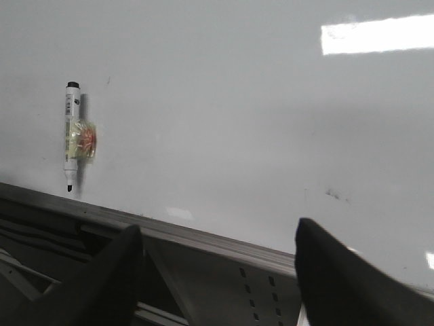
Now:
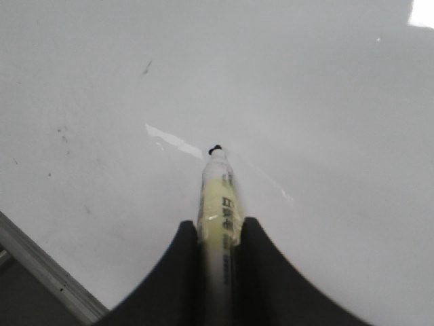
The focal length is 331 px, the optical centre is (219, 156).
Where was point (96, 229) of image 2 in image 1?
[97, 170]
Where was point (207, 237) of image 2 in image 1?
moved
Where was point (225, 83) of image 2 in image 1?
[144, 72]
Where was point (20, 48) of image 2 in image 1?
[32, 94]
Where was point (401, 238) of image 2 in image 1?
[228, 106]
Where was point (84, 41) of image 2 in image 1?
[69, 77]
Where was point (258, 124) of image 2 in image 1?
[163, 84]
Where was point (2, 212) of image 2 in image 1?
[38, 190]
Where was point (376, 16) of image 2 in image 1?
[197, 23]
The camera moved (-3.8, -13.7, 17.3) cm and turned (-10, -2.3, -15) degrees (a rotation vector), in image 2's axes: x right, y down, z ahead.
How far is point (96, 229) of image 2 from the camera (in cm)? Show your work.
Match in image 1: (97, 170)
Lens distortion: small
With the camera's turn undone = (97, 170) rotated by (10, 2.3, 15) degrees = (118, 82)
Parallax in y = 82 - 229 = -147 px
Pixels from centre = 82 - 156 = -74 px
Depth = (focal length * move down - pixels from centre * move ahead) / parallax = (331 * (-13.7) - (-74) * 17.3) / (-147) = (-4534.7 - (-1280.2)) / (-147) = -3254.5 / (-147) = 22.1 cm
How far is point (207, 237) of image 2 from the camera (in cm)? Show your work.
Match in image 1: it moved, so can't triangulate
Estimated depth ~ 10.7 cm
